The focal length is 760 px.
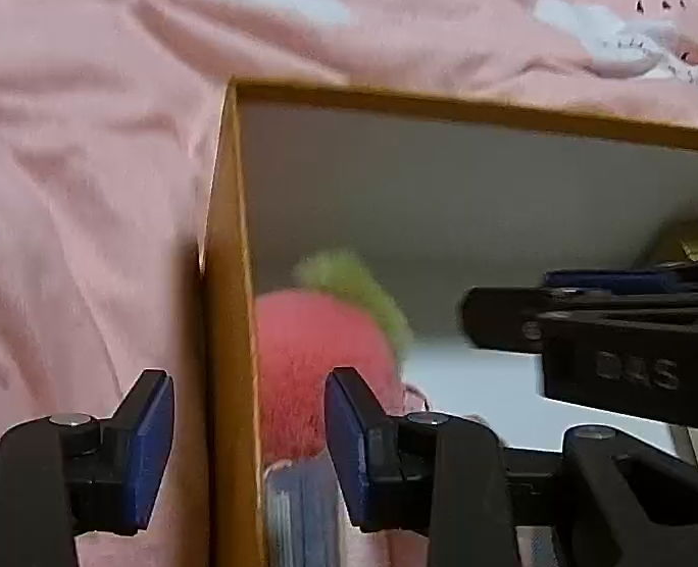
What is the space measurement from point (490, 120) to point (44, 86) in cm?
21.2

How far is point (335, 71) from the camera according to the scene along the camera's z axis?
446mm

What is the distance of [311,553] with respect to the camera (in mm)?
190

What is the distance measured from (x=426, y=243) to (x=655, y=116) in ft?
0.92

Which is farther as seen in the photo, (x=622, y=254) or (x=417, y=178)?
(x=622, y=254)

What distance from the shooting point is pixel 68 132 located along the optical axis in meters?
0.31

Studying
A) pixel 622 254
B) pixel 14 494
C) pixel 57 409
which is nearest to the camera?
pixel 14 494

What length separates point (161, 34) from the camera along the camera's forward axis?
16.76 inches

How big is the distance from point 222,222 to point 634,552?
0.681ft

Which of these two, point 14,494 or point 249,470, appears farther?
point 249,470

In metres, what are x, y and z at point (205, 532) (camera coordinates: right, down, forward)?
(-0.049, 0.090, 0.259)

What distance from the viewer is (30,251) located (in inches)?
9.61

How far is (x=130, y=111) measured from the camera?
359mm

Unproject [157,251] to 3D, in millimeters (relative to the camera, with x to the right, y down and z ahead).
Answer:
(-78, -13, 304)

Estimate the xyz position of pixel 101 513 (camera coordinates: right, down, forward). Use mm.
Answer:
(-34, 33, 100)

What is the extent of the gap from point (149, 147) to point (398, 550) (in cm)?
22.3

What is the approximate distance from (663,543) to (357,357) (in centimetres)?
19.5

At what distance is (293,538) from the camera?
0.19 meters

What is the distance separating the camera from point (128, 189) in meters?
0.31

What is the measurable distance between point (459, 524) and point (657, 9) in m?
0.77

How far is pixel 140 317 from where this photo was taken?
284 millimetres

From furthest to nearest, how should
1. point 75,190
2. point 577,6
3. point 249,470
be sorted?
point 577,6 > point 75,190 > point 249,470

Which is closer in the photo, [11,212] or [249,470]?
[249,470]
